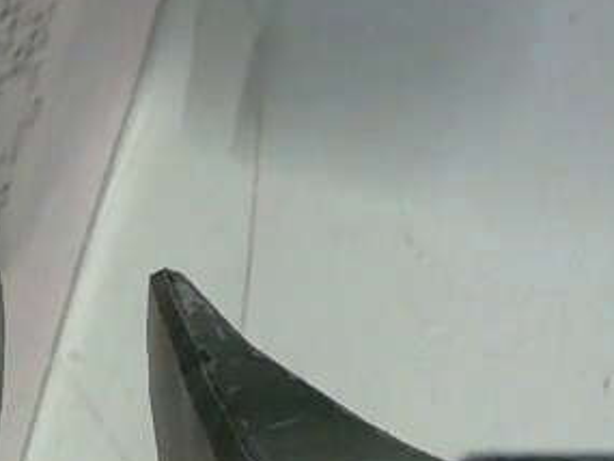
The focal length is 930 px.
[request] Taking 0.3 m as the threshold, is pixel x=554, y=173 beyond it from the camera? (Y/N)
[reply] N.
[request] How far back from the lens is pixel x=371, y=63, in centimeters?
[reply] The camera is 16.0 cm from pixel x=371, y=63.
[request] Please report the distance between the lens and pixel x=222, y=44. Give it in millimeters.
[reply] Depth: 164 mm.
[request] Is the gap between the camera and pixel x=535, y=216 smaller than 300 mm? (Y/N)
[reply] Y.
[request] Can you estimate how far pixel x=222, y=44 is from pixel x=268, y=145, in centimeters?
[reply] 2.0 cm
